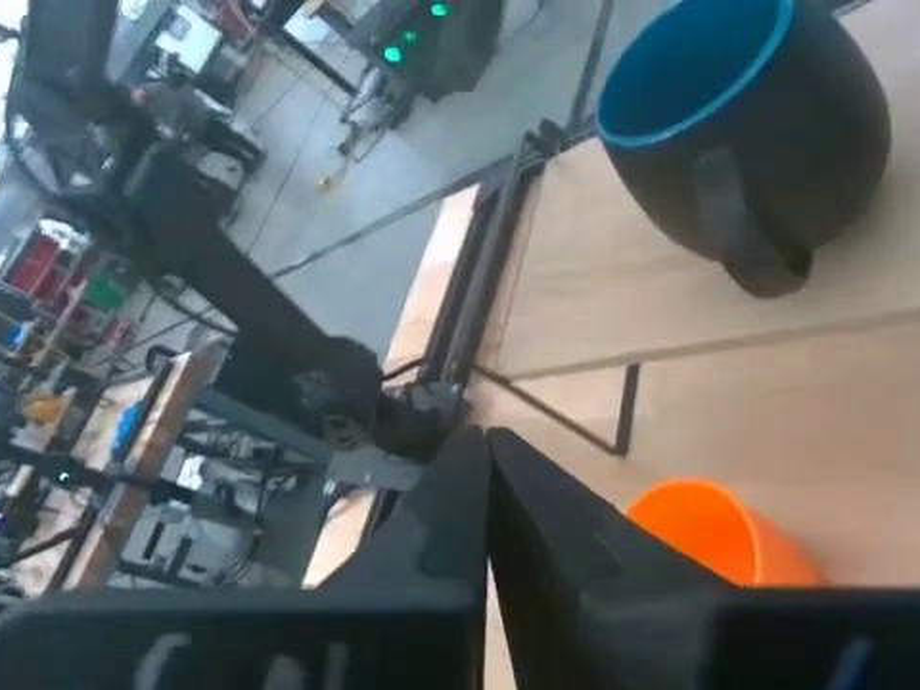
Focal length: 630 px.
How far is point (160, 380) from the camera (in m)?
1.95
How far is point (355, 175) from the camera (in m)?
4.45
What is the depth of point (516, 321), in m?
0.44
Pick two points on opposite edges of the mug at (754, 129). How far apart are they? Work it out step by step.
Actual size ≈ 12.2 cm
Endpoints: (640, 35), (859, 216)
Size in pixels = √((859 − 640)² + (216 − 35)²) = 284 px
